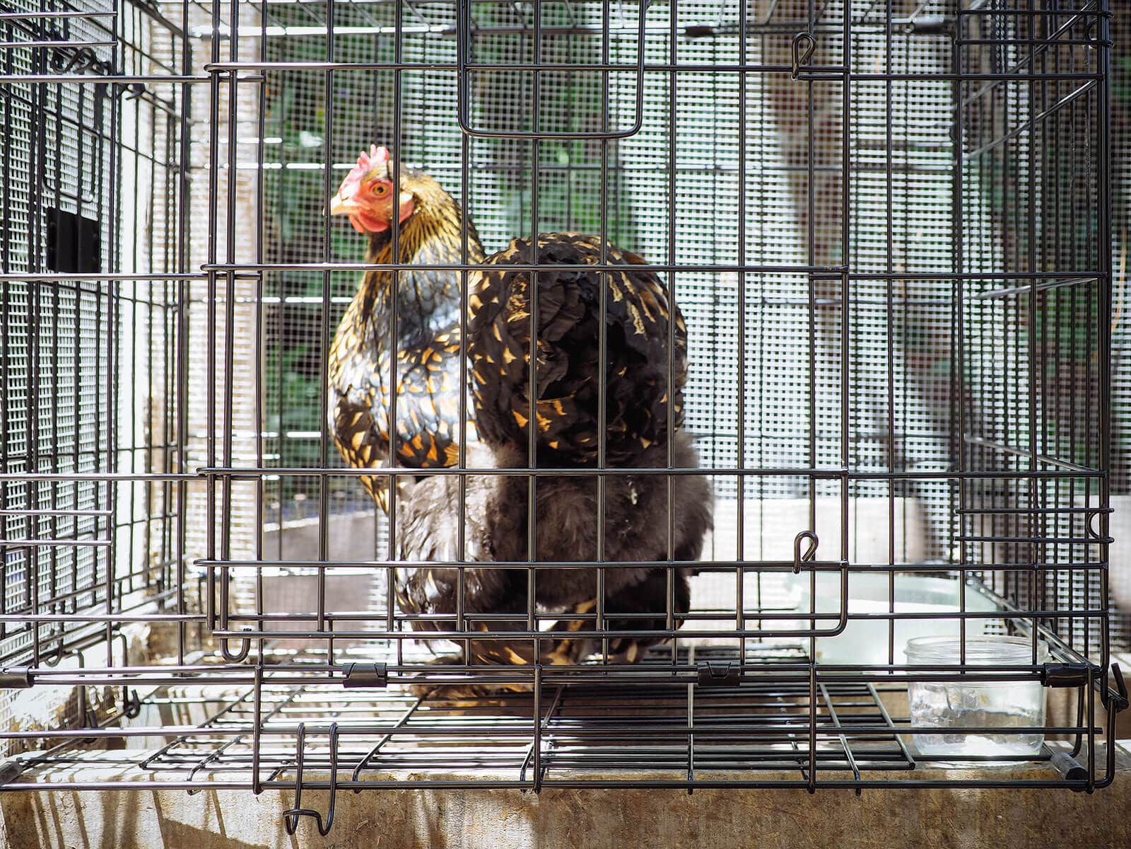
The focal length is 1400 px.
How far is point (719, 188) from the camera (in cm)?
135.4
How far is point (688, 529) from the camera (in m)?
1.068
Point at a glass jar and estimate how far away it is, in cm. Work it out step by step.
Position in the image: (976, 699)
Opposite edges: (908, 683), (1044, 719)
Apparent span = √((1044 − 908)² + (719 − 683)²) = 141 px
True span ≈ 9.0 cm
Depth = focal length × true span ÷ apparent span = 1400 × 9.0 ÷ 141 = 89.4 cm
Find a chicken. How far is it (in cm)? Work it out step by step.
Position in the image: (512, 416)
Opposite edges: (384, 148), (629, 660)
Apparent span = √((629 − 384)² + (660 − 148)²) = 568 px
True span ≈ 40.9 cm
Depth = focal length × true span ÷ apparent span = 1400 × 40.9 ÷ 568 = 100.8 cm
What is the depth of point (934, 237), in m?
1.338
